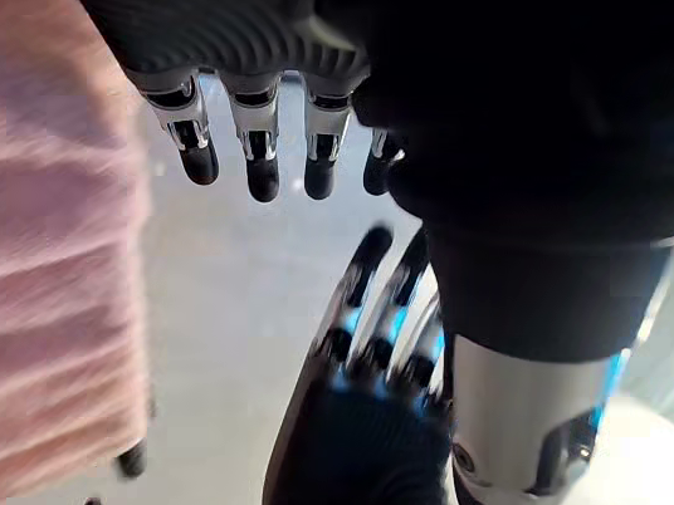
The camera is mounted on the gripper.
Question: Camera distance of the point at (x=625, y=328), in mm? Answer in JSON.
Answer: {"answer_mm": 71}

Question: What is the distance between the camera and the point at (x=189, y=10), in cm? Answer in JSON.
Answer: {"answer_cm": 6.7}

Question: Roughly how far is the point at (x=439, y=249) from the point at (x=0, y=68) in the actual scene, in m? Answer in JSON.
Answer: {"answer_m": 0.157}

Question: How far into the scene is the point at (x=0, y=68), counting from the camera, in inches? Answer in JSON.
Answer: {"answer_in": 5.0}

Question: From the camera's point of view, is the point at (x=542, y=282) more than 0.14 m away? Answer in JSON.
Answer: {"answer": false}

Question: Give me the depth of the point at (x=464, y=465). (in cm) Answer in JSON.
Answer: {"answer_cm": 9.6}

